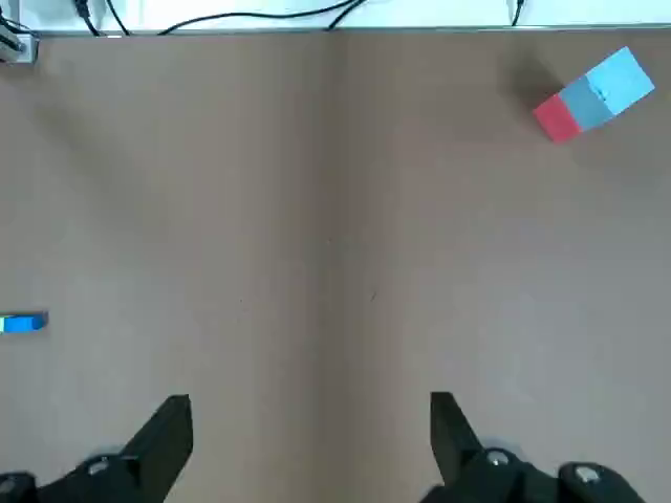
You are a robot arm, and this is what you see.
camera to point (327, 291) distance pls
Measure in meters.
0.569 m

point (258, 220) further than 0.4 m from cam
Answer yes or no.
yes

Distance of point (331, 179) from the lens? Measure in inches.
22.3 in

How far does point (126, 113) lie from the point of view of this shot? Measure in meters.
0.566 m

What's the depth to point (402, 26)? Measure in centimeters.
55.6 cm

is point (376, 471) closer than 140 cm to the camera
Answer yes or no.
yes

